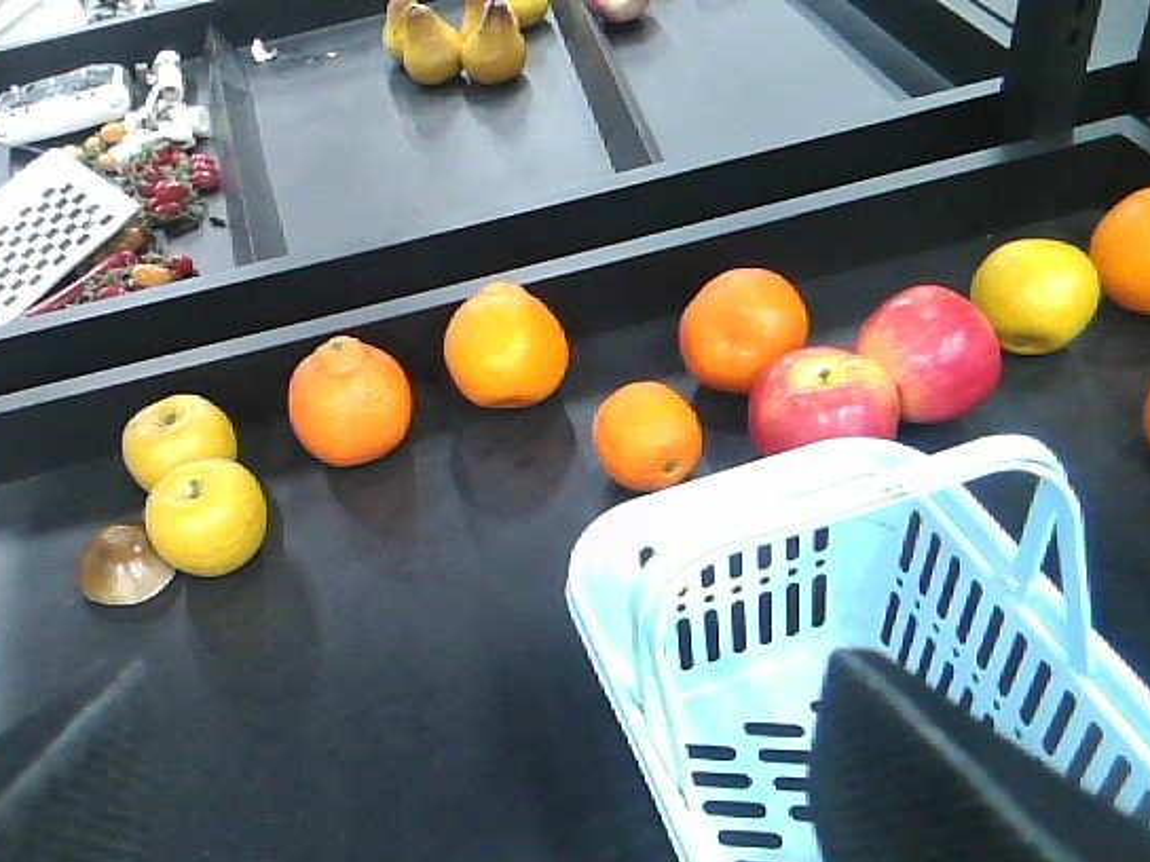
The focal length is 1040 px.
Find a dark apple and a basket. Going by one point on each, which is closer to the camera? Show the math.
Dark apple: pixel (821, 391), depth ≈ 66.1 cm
Basket: pixel (717, 590), depth ≈ 56.9 cm
Compare the depths: 56.9 < 66.1
Closer to the camera: basket
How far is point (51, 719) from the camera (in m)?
0.11
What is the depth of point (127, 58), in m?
1.37
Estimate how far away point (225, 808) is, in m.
0.60
